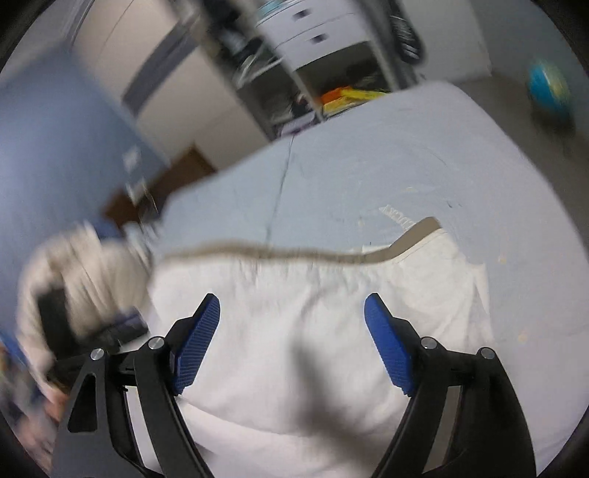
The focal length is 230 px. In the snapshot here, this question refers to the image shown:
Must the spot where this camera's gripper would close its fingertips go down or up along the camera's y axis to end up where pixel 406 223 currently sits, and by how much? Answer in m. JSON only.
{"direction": "up", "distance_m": 0.062}

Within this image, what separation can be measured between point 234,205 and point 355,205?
442 millimetres

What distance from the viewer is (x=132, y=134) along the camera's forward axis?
54.52 inches

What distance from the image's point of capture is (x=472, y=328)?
0.17 metres

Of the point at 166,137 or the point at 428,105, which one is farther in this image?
the point at 166,137

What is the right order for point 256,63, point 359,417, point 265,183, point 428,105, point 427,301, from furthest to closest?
point 256,63 > point 265,183 > point 428,105 > point 427,301 > point 359,417

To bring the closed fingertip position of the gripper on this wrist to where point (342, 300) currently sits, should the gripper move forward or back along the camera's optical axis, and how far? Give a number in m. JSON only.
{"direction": "forward", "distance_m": 0.163}

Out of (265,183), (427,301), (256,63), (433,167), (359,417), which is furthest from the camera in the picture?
(256,63)

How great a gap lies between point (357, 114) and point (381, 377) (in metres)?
0.72

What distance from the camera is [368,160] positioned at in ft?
1.57

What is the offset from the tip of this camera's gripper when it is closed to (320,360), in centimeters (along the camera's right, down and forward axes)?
(3.3, 11.8, 12.9)

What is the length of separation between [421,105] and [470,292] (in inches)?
21.76

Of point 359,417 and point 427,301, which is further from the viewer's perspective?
point 427,301

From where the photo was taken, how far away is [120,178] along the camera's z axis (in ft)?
4.27

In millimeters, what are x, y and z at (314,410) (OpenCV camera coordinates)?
(26, 208, 218)

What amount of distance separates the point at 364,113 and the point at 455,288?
61.8 cm

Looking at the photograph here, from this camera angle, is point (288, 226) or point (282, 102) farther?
point (282, 102)

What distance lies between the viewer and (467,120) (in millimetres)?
367

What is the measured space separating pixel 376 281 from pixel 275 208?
36.3cm

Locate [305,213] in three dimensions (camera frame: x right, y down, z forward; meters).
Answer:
(0.027, -0.058, 0.498)

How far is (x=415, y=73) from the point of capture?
117.0 cm

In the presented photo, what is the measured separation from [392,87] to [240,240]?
1.20 m

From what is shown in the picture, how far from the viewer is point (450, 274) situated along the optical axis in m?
0.22

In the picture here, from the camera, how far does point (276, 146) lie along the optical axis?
83.8cm

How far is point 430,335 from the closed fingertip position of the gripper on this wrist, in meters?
0.18

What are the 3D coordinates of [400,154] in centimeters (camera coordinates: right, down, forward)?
(23.3, -18.4, 43.0)

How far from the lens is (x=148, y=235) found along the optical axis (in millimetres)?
1164
